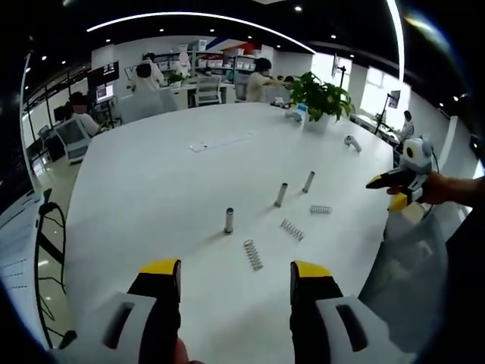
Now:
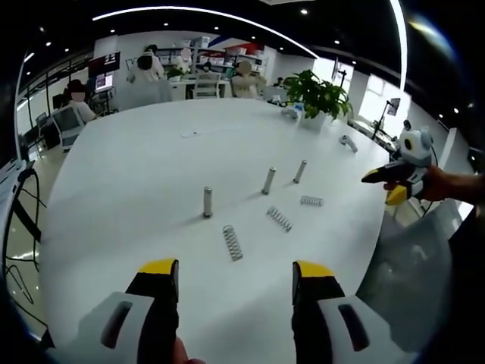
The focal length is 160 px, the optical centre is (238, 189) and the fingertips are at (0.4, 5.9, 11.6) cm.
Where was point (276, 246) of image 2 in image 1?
[291, 255]
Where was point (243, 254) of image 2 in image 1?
[262, 264]
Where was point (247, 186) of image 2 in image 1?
[261, 200]
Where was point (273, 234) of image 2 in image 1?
[288, 245]
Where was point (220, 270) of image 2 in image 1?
[241, 280]
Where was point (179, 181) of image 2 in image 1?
[197, 199]
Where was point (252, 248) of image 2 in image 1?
[270, 258]
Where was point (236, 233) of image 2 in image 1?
[255, 246]
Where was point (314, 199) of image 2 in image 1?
[323, 208]
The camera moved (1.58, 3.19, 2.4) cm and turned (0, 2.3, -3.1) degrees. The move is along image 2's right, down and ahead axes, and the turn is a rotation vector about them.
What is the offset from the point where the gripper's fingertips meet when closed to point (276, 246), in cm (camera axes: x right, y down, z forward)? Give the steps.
In image 1: (291, 255)
Lens distortion: too large to triangulate
Depth: about 23.1 cm
Right of the camera: about 5.9 cm
Down from the camera: about 8.8 cm
From the fingertips = (right, down, depth) - fingertips = (5.9, 8.8, 23.1) - (0.4, 5.9, 11.6) = (5.5, 2.9, 11.5) cm
Would the fingertips close on that exact spot? no
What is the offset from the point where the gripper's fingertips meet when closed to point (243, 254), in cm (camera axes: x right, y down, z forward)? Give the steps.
In image 1: (262, 264)
Lens distortion: too large to triangulate
Depth: about 21.4 cm
Right of the camera: about 0.7 cm
Down from the camera: about 9.2 cm
From the fingertips = (right, down, depth) - fingertips = (0.7, 9.2, 21.4) - (0.4, 5.9, 11.6) = (0.3, 3.3, 9.8) cm
Would the fingertips close on that exact spot? no
